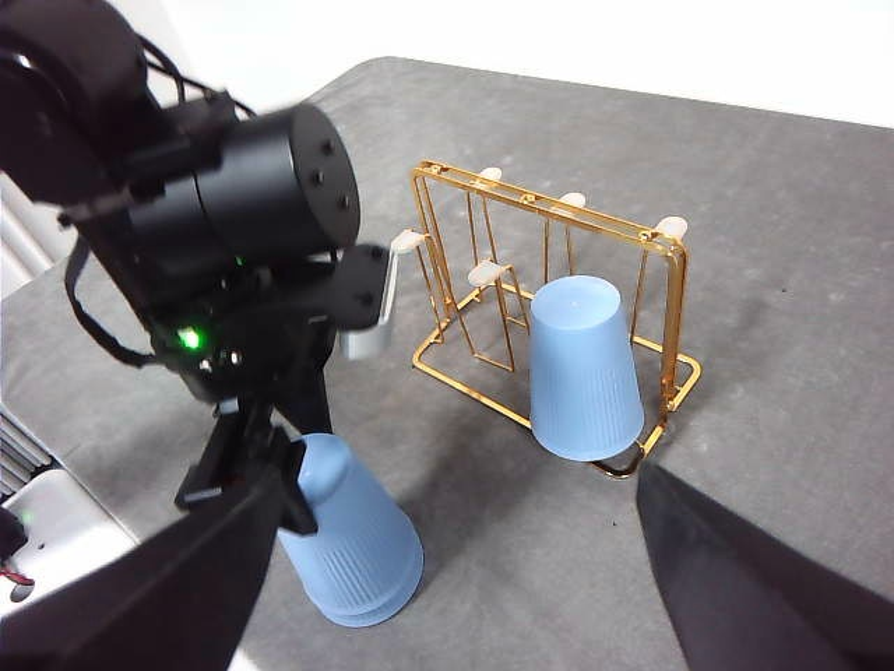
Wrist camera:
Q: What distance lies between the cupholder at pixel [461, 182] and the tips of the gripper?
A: approx. 37.0 cm
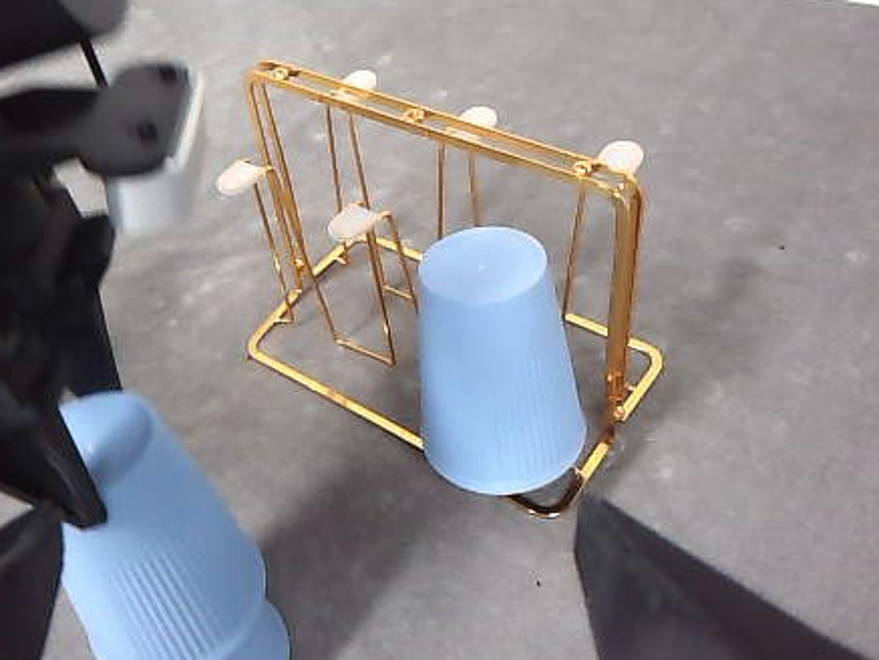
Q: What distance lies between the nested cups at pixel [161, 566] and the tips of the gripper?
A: approx. 25.0 cm
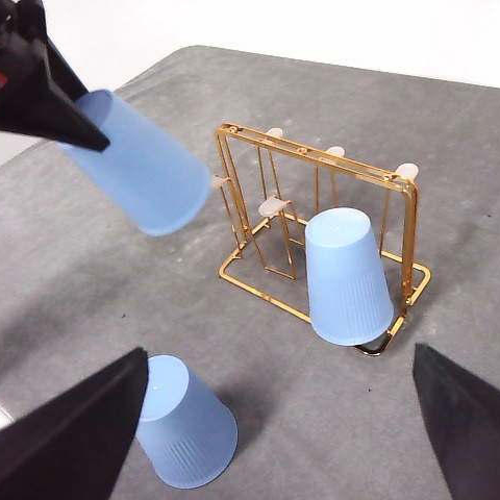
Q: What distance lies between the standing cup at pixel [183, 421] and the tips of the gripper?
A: approx. 27.3 cm
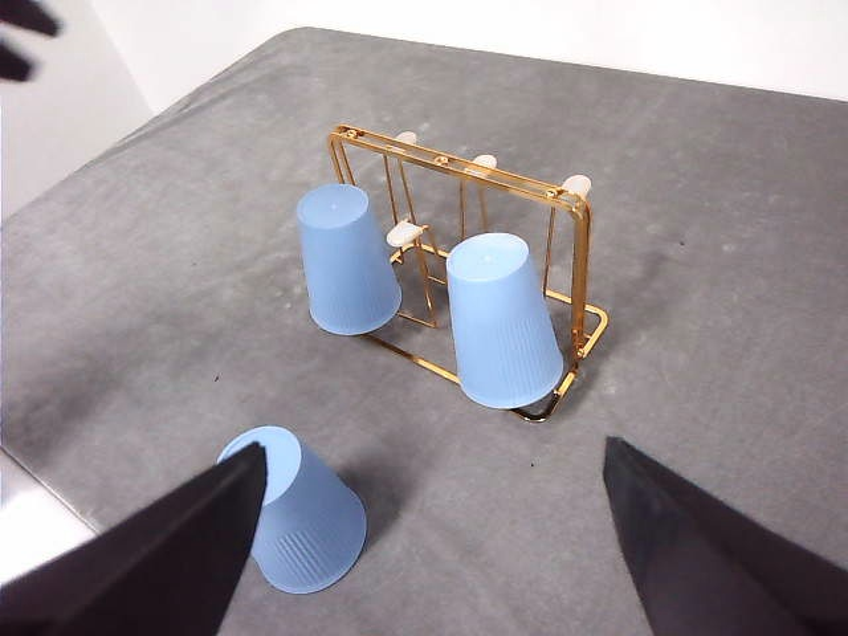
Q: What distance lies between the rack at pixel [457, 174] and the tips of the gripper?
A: approx. 32.4 cm
